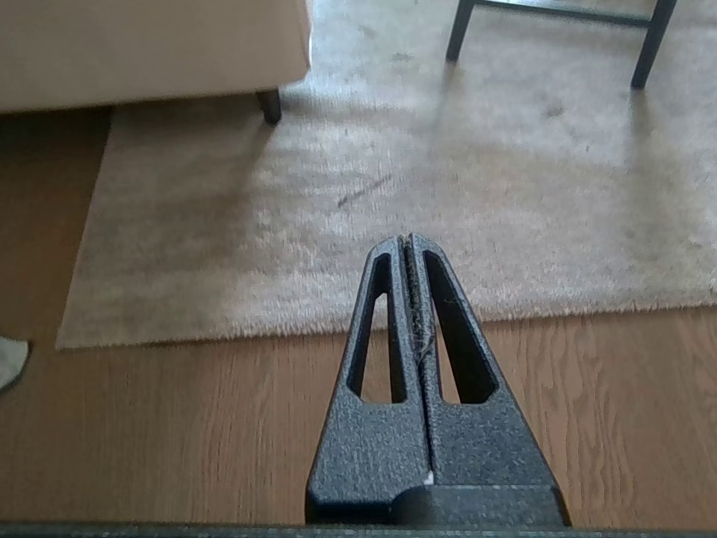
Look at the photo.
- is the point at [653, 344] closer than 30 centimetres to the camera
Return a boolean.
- false
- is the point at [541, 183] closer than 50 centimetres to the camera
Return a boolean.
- false
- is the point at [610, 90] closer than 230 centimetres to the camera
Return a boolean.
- true
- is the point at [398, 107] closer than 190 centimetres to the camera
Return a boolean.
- true
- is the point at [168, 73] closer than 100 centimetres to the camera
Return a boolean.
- true
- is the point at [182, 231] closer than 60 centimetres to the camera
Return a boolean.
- false
